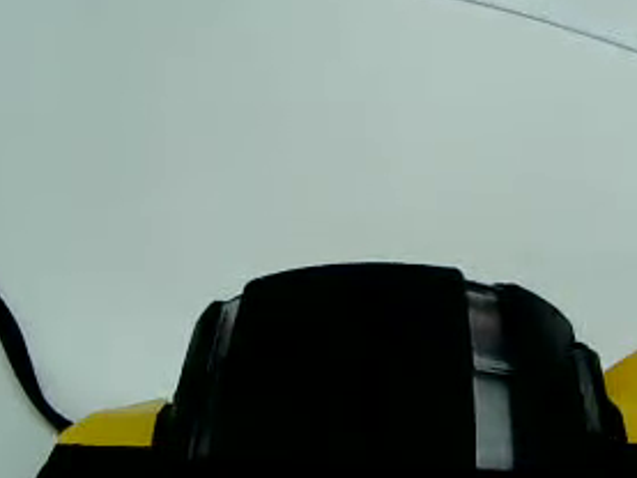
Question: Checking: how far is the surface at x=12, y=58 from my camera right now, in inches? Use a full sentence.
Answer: Looking through the camera, the surface at x=12, y=58 is about 9.5 in away.

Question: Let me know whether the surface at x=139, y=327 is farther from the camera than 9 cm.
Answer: yes

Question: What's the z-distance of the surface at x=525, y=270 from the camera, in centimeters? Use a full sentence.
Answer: The surface at x=525, y=270 sits 18.5 cm from the camera.

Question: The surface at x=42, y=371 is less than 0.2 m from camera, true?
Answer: yes

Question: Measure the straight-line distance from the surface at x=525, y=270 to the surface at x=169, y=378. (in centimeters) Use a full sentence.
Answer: The Euclidean distance from the surface at x=525, y=270 to the surface at x=169, y=378 measures 14.0 cm.

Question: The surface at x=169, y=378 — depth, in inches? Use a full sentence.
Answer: The distance between the lens and the surface at x=169, y=378 is 5.8 in.

